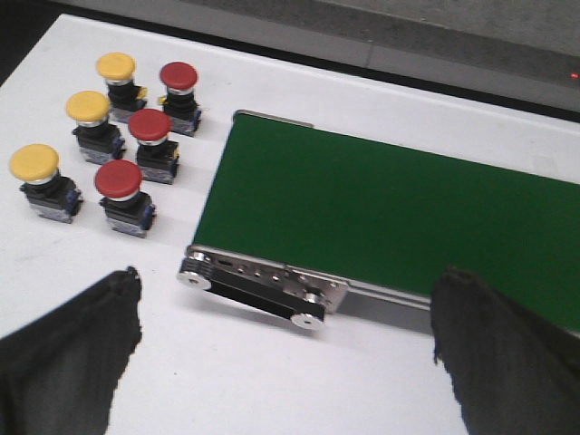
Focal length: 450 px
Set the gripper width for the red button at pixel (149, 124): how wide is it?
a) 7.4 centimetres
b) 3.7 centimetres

b

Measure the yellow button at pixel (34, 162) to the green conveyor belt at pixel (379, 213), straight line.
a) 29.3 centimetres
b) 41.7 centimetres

a

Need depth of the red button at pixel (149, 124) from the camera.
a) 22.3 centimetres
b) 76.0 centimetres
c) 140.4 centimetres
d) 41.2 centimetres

d

